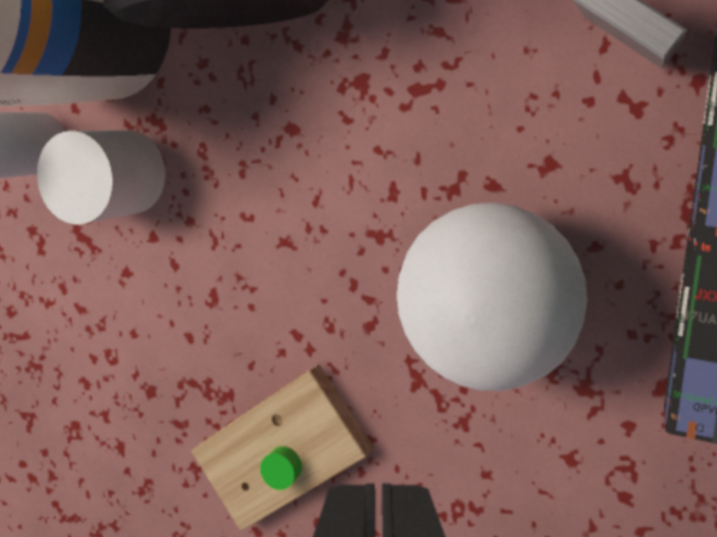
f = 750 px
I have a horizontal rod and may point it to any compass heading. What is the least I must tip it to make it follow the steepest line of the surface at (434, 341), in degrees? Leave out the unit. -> 30
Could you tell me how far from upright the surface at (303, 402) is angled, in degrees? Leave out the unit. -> 90
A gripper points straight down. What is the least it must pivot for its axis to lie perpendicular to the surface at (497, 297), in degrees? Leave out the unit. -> 22
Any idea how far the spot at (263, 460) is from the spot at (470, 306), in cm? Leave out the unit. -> 14
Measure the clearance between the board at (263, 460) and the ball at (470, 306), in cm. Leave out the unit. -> 6
